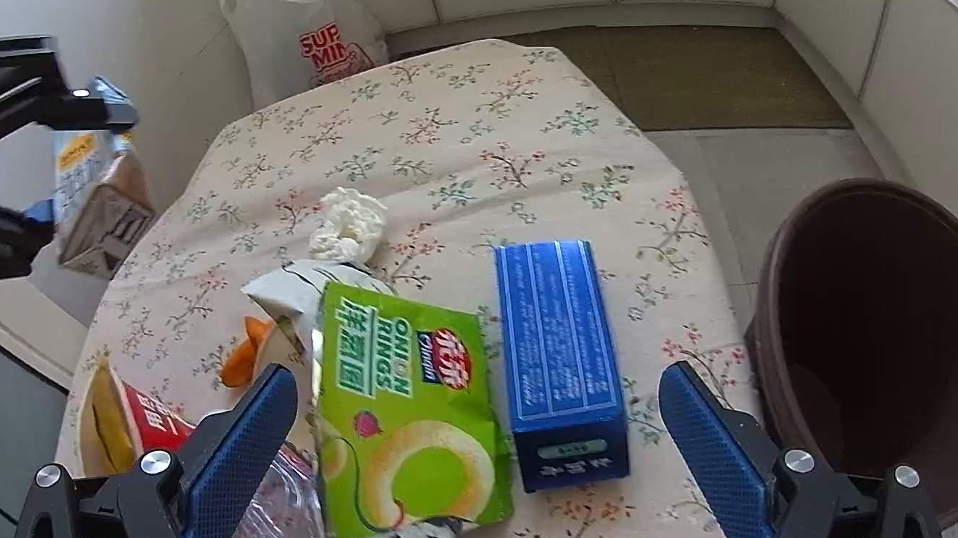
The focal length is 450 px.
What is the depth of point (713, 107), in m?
0.72
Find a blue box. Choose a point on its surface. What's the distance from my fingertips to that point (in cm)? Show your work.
Where the fingertips would meet: pixel (484, 367), depth ≈ 12.9 cm
Blue box: pixel (561, 352), depth ≈ 21.7 cm
Forward = object depth - fingertip depth = 21.7 - 12.9 = 8.8 cm
Right of the fingertips ≈ 3.9 cm
Down from the fingertips ≈ 1.7 cm
Straight-line distance = √(forward² + right² + down²) = √(8.8² + 3.9² + 1.7²) = 9.8 cm
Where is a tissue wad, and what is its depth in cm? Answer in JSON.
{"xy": [347, 225], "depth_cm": 34.2}
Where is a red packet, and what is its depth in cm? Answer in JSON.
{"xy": [148, 421], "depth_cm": 19.8}
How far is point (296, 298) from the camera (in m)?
0.22
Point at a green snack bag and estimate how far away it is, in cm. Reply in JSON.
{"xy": [401, 417], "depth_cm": 20.3}
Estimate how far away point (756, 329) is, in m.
0.22
